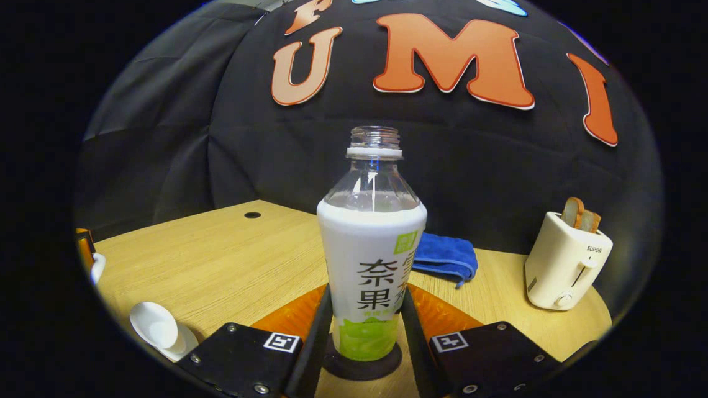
Relative to the camera, the point at [424, 280] sits at a depth of thirty-two centimetres.
Between the point at [276, 304] and the folded blue towel seen at [447, 255], the object deeper in the scene is the folded blue towel seen at [447, 255].
Given the point at [281, 166] and the point at [353, 290], the farther one from the lens is the point at [281, 166].
